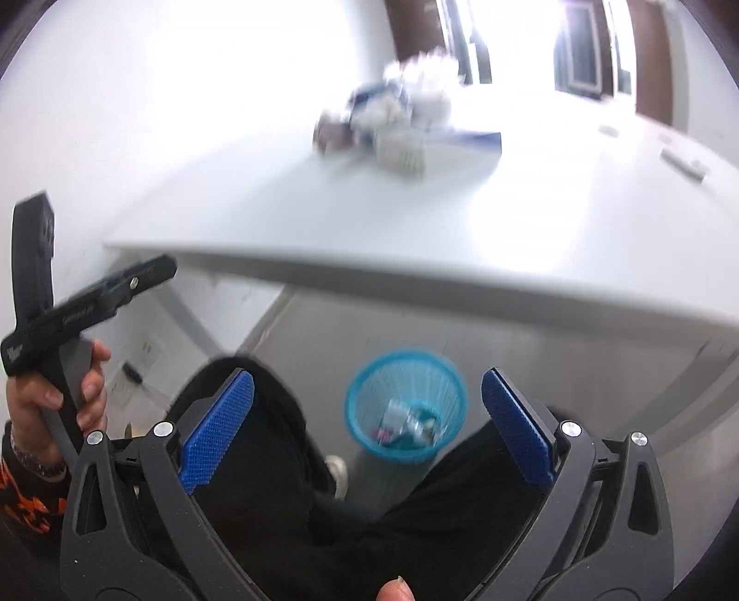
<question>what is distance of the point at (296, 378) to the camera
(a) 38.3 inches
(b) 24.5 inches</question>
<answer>a</answer>
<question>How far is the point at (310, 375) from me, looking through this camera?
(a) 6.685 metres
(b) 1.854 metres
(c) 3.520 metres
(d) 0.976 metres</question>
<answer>d</answer>
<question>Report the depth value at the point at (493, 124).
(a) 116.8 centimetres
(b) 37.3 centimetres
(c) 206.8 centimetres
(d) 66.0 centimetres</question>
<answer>b</answer>
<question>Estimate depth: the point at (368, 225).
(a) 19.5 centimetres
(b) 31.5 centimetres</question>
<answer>a</answer>
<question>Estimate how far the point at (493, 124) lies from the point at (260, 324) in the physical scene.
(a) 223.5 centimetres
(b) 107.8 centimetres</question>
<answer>b</answer>
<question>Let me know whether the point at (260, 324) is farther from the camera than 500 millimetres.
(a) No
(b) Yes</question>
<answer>b</answer>
